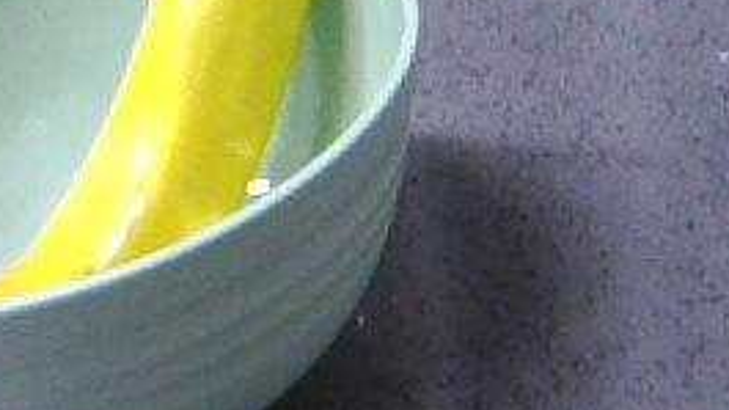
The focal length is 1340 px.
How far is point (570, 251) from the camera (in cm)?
38.5
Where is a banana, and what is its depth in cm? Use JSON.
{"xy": [171, 163], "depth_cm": 35.8}
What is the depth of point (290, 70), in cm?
36.7
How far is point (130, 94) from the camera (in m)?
0.369
